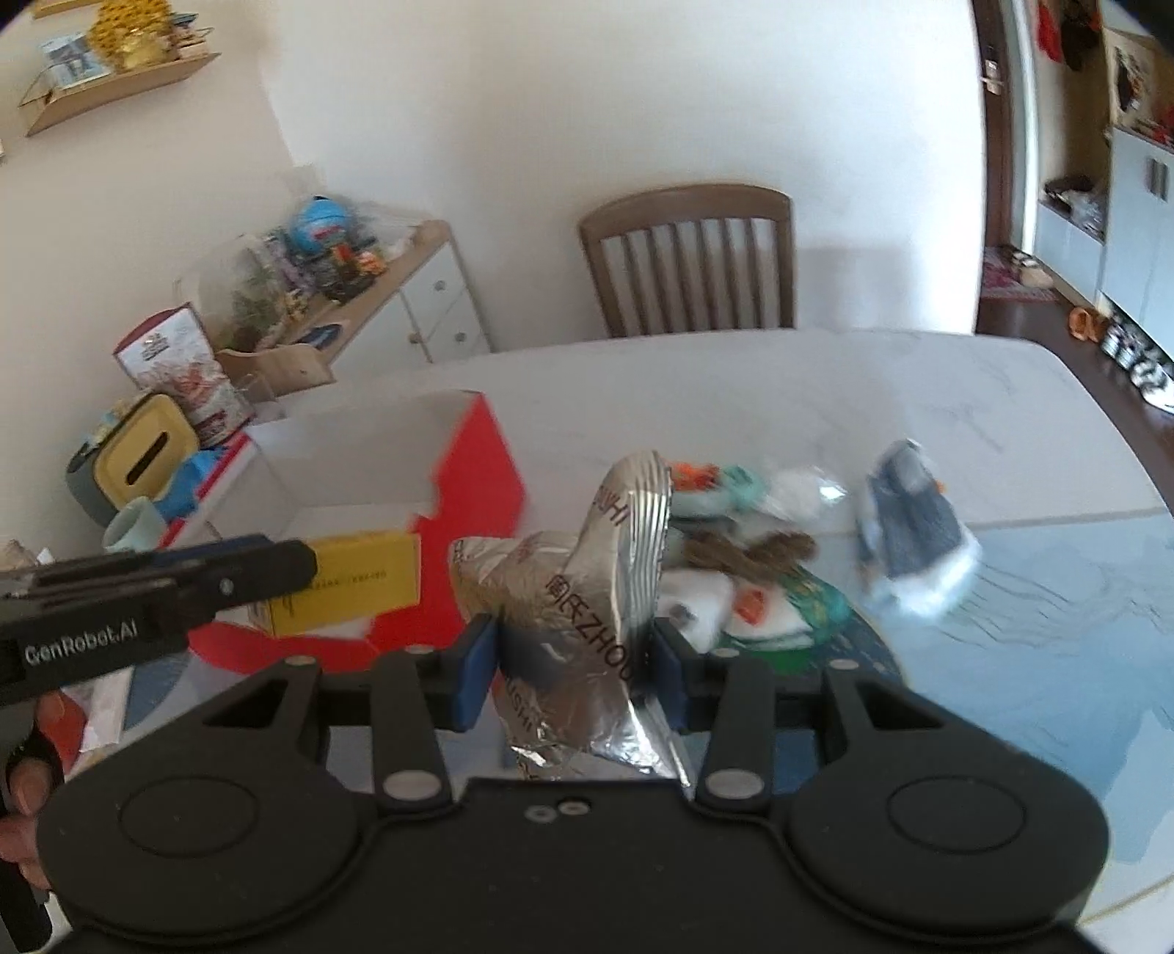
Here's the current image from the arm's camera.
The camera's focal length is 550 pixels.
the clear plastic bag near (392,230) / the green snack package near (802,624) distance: 1167 millimetres
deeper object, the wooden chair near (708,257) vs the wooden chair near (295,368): the wooden chair near (708,257)
